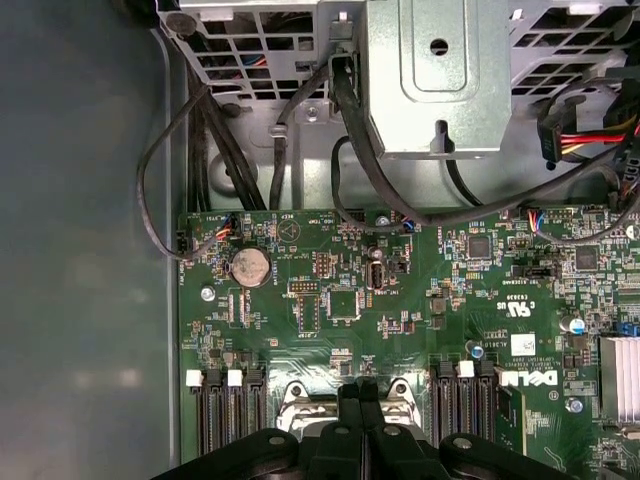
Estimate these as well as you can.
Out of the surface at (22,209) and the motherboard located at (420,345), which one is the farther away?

The motherboard located at (420,345), it's more distant.

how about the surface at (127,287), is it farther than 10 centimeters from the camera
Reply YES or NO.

YES.

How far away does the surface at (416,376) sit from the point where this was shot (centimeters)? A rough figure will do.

About 21 centimeters from the camera.

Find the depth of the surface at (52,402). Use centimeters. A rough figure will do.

The depth is 12 centimeters.

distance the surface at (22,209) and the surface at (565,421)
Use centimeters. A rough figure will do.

Just about 26 centimeters.

